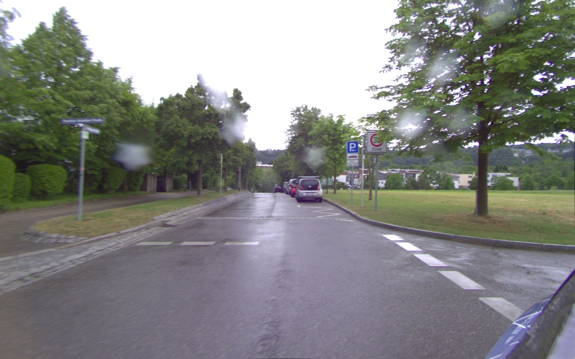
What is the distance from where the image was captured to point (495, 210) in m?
10.6

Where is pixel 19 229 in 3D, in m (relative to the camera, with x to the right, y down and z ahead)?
(-6.79, 1.32, 7.66)

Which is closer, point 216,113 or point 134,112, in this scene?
point 216,113

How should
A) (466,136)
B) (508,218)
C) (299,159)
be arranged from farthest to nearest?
(299,159) > (466,136) > (508,218)

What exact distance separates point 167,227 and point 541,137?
11.5 metres

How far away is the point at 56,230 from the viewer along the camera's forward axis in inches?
271

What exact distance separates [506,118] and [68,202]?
57.4 ft

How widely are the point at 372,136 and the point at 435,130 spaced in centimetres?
232

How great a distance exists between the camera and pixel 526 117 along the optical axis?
23.5ft

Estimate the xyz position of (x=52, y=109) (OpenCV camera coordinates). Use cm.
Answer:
(-1013, -279, 1302)

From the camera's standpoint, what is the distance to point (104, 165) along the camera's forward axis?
53.2ft

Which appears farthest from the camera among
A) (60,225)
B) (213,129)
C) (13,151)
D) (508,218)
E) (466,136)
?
(13,151)

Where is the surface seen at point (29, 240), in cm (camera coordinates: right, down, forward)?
(-559, 136, 654)

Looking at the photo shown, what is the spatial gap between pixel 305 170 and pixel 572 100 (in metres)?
34.9

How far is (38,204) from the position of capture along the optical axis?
12178 millimetres

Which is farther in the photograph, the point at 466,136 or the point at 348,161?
the point at 348,161

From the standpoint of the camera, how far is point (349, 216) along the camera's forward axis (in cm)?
1114

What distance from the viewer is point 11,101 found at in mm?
11065

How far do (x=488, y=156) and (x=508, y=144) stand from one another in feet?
4.64

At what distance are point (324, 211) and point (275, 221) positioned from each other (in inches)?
140

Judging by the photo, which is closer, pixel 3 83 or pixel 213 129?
pixel 3 83

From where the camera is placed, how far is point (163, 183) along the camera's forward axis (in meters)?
27.7

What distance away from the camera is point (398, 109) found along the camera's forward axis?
8323 millimetres
